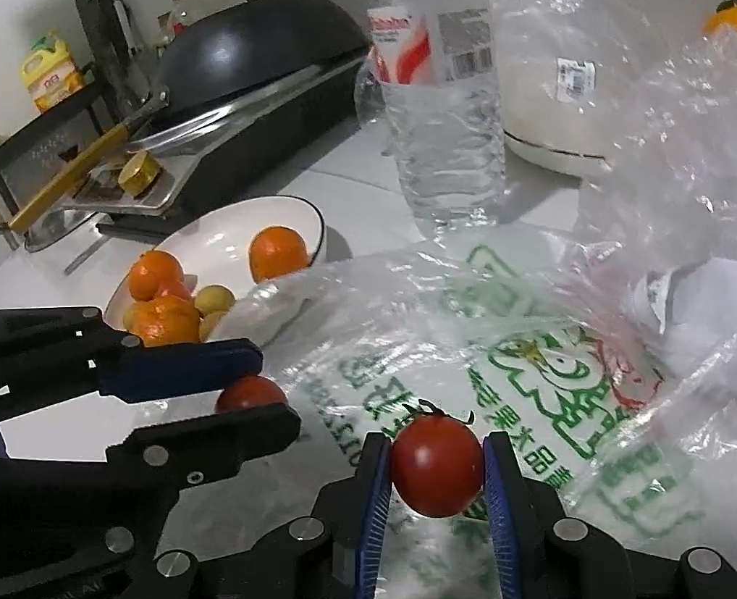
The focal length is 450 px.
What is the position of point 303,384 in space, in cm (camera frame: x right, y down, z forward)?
(-3.3, 4.2, 22.3)

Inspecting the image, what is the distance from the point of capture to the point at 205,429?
0.383 ft

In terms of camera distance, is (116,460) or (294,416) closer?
(116,460)

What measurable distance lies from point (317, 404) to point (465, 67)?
191 millimetres

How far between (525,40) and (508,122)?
67 millimetres

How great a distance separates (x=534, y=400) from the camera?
0.186m

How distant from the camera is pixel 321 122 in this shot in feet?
1.638

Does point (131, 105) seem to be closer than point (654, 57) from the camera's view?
No

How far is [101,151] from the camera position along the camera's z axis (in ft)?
1.429

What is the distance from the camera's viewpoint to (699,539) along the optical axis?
0.366ft

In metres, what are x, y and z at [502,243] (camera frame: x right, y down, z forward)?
(0.065, -0.028, 0.210)

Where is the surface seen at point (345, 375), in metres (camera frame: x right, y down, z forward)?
(-0.012, 0.039, 0.226)

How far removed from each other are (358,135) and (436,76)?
0.289 metres

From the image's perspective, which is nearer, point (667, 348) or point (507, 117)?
point (667, 348)

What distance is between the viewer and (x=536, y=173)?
328 millimetres

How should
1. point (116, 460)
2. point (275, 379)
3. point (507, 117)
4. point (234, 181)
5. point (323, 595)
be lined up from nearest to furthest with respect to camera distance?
point (323, 595), point (116, 460), point (275, 379), point (507, 117), point (234, 181)

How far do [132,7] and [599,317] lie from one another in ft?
4.018

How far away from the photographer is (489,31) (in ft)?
0.680

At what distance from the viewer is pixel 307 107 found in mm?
451

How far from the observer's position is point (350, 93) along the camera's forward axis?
515mm

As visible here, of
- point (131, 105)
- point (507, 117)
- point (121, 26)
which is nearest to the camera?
point (507, 117)

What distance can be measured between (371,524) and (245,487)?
13.0 centimetres

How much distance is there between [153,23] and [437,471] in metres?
1.150
